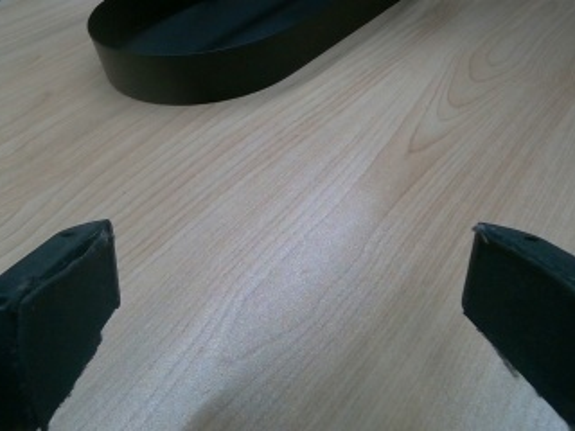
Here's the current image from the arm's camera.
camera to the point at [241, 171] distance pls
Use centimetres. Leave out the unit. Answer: 18.8
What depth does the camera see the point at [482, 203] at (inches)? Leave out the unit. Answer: 6.6
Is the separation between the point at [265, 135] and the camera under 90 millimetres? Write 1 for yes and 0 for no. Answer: 0
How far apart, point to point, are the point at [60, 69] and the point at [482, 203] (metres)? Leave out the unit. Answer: 0.288
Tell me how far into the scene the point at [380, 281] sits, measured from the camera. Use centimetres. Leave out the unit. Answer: 14.5
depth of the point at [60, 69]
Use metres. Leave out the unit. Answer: 0.272
